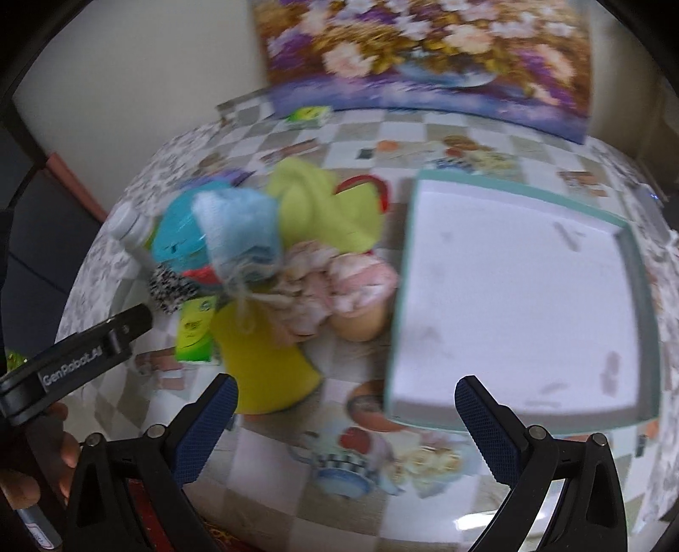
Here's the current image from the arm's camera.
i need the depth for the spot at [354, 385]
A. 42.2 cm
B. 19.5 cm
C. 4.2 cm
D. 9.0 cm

B

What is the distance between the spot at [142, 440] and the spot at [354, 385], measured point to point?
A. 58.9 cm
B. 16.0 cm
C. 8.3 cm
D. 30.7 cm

B

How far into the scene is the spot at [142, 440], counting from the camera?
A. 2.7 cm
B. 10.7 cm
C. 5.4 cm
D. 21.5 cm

C

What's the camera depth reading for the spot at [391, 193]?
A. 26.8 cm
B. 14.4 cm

A

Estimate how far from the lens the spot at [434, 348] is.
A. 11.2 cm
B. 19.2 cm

B

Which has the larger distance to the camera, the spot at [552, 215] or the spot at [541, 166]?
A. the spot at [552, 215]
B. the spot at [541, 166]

B

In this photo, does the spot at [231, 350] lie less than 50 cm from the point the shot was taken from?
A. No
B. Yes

B

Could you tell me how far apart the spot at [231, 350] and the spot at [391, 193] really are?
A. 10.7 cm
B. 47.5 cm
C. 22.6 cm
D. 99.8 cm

C

